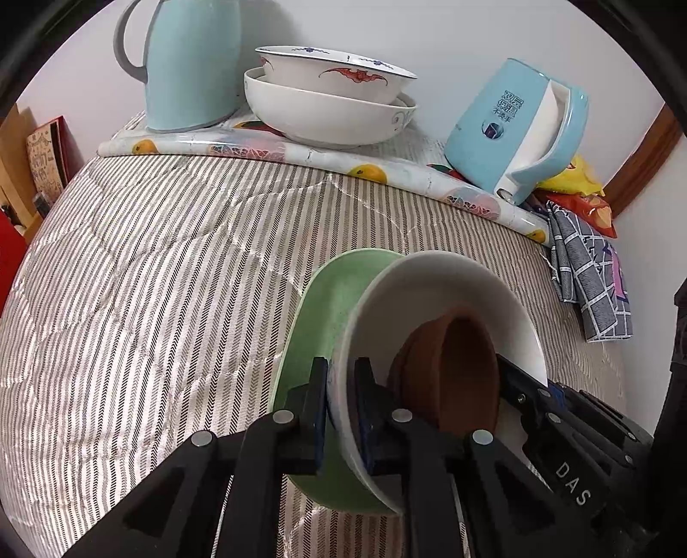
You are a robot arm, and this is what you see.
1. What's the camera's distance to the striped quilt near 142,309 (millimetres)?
Looks like 144 mm.
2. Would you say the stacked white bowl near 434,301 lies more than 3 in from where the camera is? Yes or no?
Yes
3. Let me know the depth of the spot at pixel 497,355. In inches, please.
5.0 in from the camera.
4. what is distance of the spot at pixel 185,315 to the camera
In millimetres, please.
Close to 151 mm.
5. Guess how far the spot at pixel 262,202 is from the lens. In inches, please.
Estimated at 8.1 in.
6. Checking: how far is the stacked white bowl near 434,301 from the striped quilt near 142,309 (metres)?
0.184 m or so.
